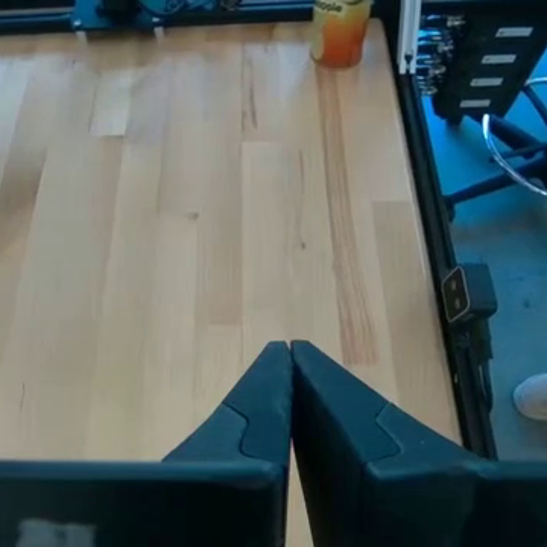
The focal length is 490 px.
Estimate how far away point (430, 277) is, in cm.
49.9
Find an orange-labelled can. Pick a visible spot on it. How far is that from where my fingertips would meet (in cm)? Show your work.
Where the fingertips would meet: pixel (283, 364), depth ~ 11.0 cm
Orange-labelled can: pixel (341, 32), depth ~ 58.0 cm
Ahead = object depth - fingertip depth = 58.0 - 11.0 = 47.0 cm
Right of the fingertips ~ 11.2 cm
Down from the fingertips ~ -31.1 cm
Total distance = sqrt(ahead**2 + right**2 + down**2) = sqrt(47.0**2 + 11.2**2 + (-31.1)**2) = 57.5 cm
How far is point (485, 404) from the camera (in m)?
0.439
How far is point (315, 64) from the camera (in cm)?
63.4
